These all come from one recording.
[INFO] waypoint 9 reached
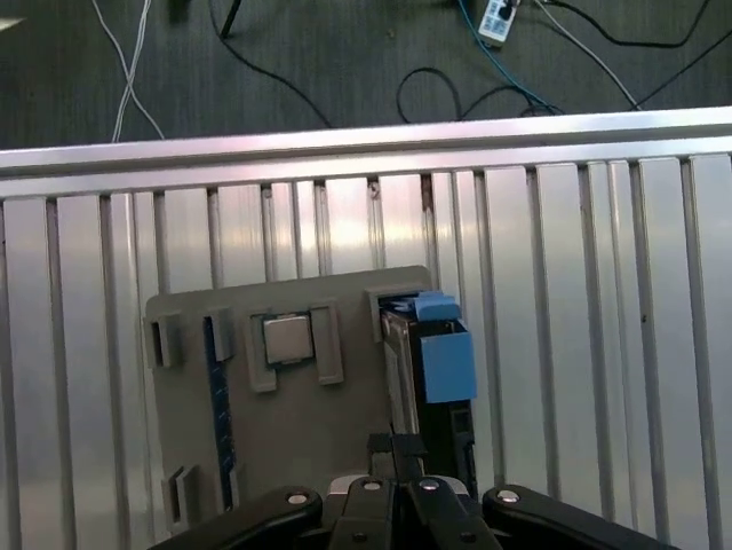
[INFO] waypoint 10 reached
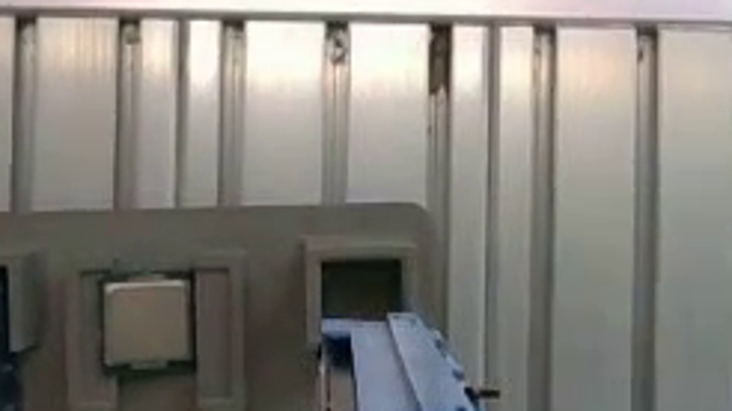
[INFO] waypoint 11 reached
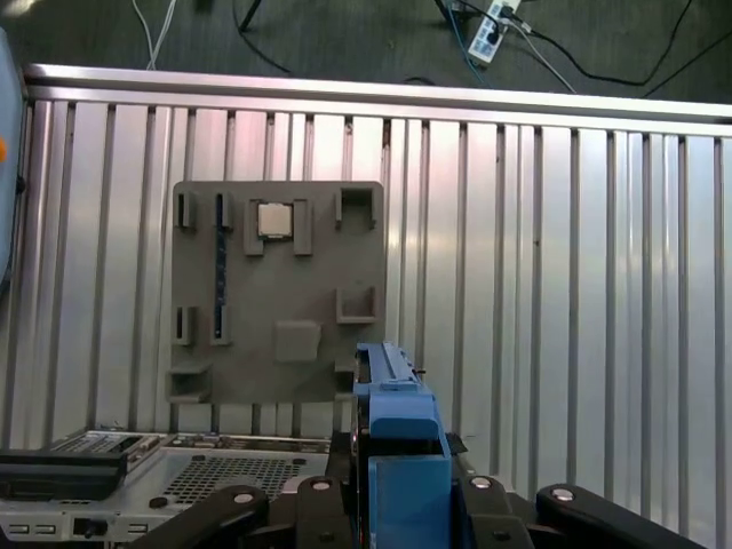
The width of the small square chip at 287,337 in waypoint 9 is 3 cm.
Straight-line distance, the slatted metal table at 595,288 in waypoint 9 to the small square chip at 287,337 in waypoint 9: 23 cm.
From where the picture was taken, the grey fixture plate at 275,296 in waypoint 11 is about 44 cm away.
